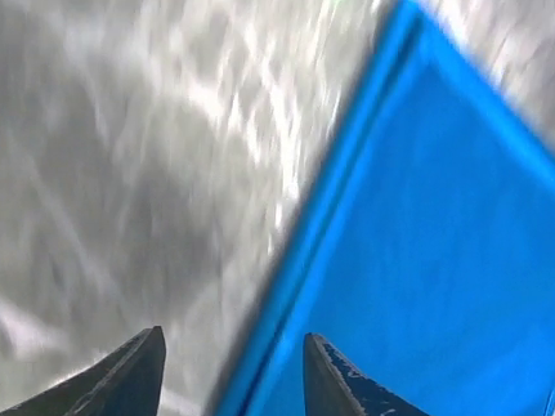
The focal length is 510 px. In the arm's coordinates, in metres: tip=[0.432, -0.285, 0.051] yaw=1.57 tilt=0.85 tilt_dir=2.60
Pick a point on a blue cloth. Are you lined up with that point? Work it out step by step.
Blue cloth: pixel (435, 260)
Spot straight below the gripper: (186, 318)
Error right in the image ≈ 0.124 m
Error up in the image ≈ 0.013 m
Image right, in the arm's axes = (cos(yaw), sin(yaw)) = (cos(1.57), sin(1.57)) = (0.001, 1.000)
Image up, in the arm's axes = (-sin(yaw), cos(yaw)) = (-1.000, 0.001)
Move = error right · image right + error up · image up = 0.124 · (0.001, 1.000) + 0.013 · (-1.000, 0.001) = (-0.013, 0.124) m
Target = tip + move = (0.432, -0.285) + (-0.013, 0.124) = (0.419, -0.161) m
Distance to move = √((-0.013)² + 0.124²) = 0.125 m
Lined up (within 0.02 m)? 0.125 ≥ 0.02, so no
